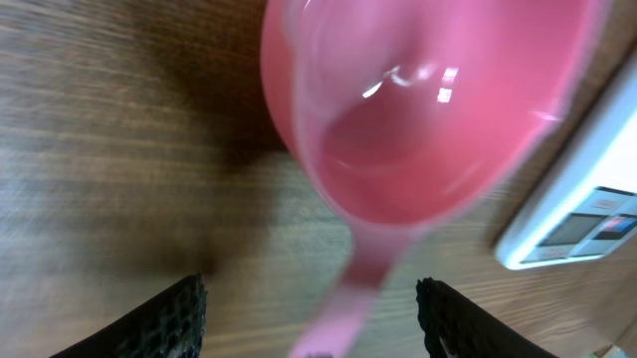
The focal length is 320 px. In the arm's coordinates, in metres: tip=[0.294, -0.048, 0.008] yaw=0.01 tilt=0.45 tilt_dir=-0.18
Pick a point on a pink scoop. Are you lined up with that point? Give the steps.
Pink scoop: at (419, 86)
Spot straight below the gripper: (289, 246)
Error right in the picture ≈ 0.040 m
Error up in the picture ≈ 0.054 m
Picture right, in the arm's axes = (cos(yaw), sin(yaw)) = (cos(0.01), sin(0.01)) = (1.000, 0.010)
Picture up, in the arm's axes = (-sin(yaw), cos(yaw)) = (-0.010, 1.000)
Move = error right * picture right + error up * picture up = 0.040 * (1.000, 0.010) + 0.054 * (-0.010, 1.000) = (0.039, 0.054) m
Goal = tip + move = (0.294, -0.048) + (0.039, 0.054) = (0.333, 0.006) m
Length of the move = sqrt(0.039^2 + 0.054^2) = 0.067 m
Lined up (within 0.02 m)? 0.067 >= 0.02, so no
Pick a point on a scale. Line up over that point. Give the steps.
Scale: at (573, 223)
Spot straight below the gripper: (289, 246)
Error right in the picture ≈ 0.156 m
Error up in the picture ≈ -0.030 m, after correcting for the viewing angle (in raw pixels, the point is above the landing spot)
Picture right, in the arm's axes = (cos(yaw), sin(yaw)) = (cos(0.01), sin(0.01)) = (1.000, 0.010)
Picture up, in the arm's axes = (-sin(yaw), cos(yaw)) = (-0.010, 1.000)
Move = error right * picture right + error up * picture up = 0.156 * (1.000, 0.010) + (-0.030) * (-0.010, 1.000) = (0.156, -0.028) m
Goal = tip + move = (0.294, -0.048) + (0.156, -0.028) = (0.450, -0.076) m
Length of the move = sqrt(0.156^2 + (-0.028)^2) = 0.158 m
Lined up to begin with (within 0.02 m)? 0.158 >= 0.02, so no
